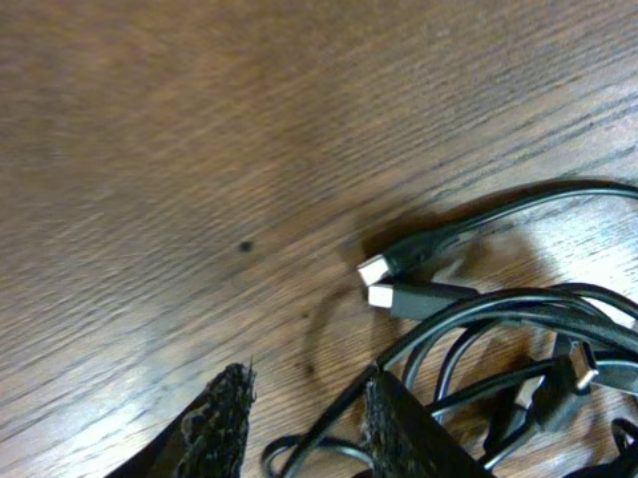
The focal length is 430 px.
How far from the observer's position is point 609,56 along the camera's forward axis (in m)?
0.11

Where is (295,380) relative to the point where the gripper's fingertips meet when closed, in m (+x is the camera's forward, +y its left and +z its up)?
(0.043, 0.006, -0.011)

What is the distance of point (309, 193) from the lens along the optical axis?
0.385ft

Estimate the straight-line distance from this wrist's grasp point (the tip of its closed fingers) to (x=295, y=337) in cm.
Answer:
3.8

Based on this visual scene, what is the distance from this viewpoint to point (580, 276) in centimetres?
13.6

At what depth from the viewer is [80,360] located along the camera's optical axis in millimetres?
128

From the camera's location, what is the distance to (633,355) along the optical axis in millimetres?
115

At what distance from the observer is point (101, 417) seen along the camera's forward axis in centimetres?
13.5

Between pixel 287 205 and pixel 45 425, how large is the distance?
0.10m

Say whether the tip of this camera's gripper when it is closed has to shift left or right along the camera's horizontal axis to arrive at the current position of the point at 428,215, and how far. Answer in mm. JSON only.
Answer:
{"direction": "right", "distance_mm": 33}

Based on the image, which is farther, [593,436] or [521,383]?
[593,436]

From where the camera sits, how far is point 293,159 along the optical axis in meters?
0.11

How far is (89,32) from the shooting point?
0.323 ft

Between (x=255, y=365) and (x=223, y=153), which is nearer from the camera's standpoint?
(x=223, y=153)

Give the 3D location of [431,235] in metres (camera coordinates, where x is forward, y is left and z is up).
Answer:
(0.123, -0.032, 0.001)

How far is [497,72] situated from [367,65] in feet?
0.11

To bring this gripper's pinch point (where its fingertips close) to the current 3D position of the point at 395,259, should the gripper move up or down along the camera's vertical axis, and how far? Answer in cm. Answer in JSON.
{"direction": "up", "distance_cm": 2.8}

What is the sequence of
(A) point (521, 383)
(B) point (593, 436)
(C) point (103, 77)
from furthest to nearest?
(B) point (593, 436) → (A) point (521, 383) → (C) point (103, 77)

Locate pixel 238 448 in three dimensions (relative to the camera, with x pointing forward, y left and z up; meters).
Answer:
(0.085, 0.016, -0.041)

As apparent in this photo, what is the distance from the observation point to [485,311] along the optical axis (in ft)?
0.36

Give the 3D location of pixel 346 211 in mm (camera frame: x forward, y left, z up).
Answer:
(120, -8, 8)

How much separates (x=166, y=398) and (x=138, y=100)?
9.0cm

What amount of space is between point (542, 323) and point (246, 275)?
0.08m

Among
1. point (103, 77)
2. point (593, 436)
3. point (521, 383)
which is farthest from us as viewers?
point (593, 436)

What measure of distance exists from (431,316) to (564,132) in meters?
0.06

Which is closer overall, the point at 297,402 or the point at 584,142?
the point at 584,142

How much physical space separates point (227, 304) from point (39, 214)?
55 millimetres
